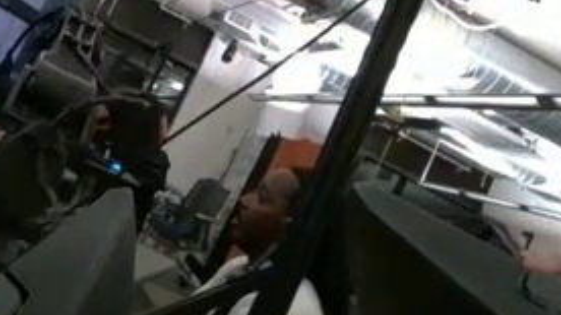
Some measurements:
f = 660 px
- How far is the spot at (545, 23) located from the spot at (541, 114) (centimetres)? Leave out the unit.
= 92.2
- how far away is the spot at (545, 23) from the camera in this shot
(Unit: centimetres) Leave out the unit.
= 464.5
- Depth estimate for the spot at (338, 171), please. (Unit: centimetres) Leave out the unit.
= 84.9
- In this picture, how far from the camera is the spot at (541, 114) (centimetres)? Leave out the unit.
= 534.2
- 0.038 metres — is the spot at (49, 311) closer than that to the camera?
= No
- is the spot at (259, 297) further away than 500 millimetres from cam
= Yes
